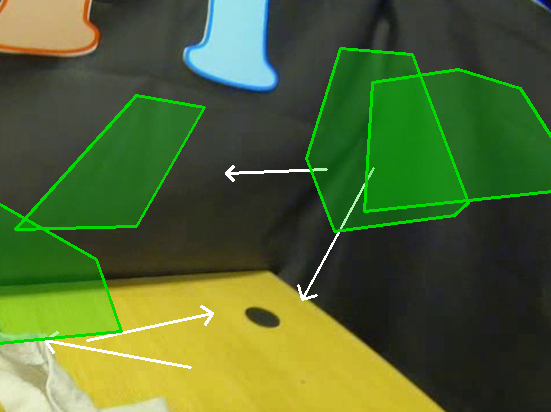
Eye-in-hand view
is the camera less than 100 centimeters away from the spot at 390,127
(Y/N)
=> Y
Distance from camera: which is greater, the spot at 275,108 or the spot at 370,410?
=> spot at 275,108
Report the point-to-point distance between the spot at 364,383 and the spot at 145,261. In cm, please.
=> 36.2
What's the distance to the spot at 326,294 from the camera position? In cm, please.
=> 76.5
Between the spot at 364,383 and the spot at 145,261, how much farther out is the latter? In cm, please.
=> 7.2
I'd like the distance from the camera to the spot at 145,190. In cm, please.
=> 45.0
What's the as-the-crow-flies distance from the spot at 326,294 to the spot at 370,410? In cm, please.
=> 39.8
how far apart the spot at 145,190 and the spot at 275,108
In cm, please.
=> 24.5
